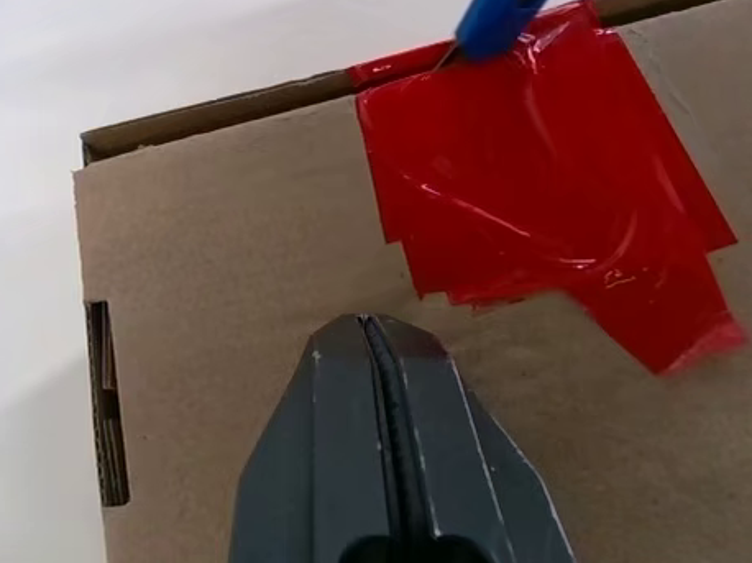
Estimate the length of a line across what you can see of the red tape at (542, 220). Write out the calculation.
True size ≈ 4.9 cm
Edge pixels: (412, 276), (688, 158)
Size in the image = √((688 - 412)² + (276 - 158)²) = 300 px
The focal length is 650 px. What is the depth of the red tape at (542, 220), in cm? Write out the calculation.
Depth = focal length × true size / size in the image = 650 × 4.9 / 300 = 10.6 cm
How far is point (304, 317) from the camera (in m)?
0.10
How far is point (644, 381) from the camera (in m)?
0.09
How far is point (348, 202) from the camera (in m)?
0.11
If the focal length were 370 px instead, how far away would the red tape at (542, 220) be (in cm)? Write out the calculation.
Depth = focal length × true size / size in the image = 370 × 4.9 / 300 = 6.0 cm
